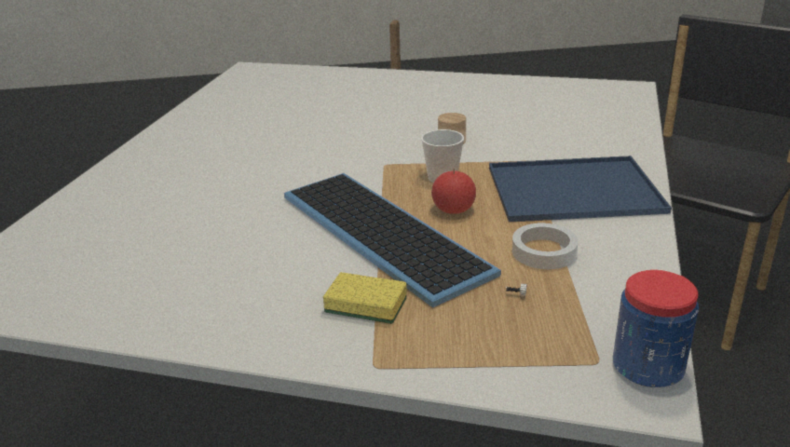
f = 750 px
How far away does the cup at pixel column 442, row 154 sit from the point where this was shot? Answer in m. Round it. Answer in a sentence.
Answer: In camera coordinates, the cup at pixel column 442, row 154 has a depth of 1.4 meters.
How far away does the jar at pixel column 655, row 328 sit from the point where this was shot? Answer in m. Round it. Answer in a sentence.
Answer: In camera coordinates, the jar at pixel column 655, row 328 has a depth of 0.9 meters.
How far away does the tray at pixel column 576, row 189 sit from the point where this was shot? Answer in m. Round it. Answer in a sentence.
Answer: In camera coordinates, the tray at pixel column 576, row 189 has a depth of 1.4 meters.
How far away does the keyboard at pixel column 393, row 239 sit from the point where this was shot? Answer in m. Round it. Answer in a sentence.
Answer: In camera coordinates, the keyboard at pixel column 393, row 239 has a depth of 1.2 meters.
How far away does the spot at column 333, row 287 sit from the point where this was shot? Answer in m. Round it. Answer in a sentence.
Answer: In camera coordinates, the spot at column 333, row 287 has a depth of 1.1 meters.
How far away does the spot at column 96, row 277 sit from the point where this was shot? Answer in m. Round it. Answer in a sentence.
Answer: In camera coordinates, the spot at column 96, row 277 has a depth of 1.2 meters.
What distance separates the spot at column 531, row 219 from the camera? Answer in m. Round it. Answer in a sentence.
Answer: The camera's distance to the spot at column 531, row 219 comes out to 1.3 meters.
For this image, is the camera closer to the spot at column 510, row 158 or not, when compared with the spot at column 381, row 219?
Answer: No.
